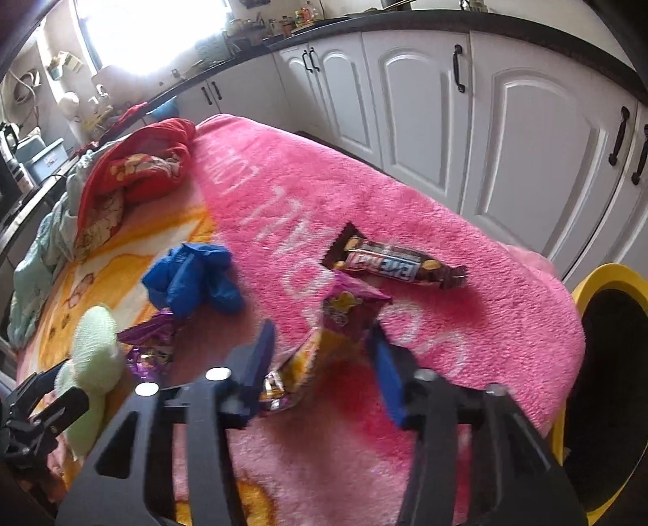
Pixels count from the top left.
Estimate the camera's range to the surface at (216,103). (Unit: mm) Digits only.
1123
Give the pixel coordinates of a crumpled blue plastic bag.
(194,275)
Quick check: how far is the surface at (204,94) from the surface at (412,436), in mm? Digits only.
1594
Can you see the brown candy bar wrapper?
Yes
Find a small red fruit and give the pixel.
Not in this picture
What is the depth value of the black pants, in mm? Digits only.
Can't see any black pants
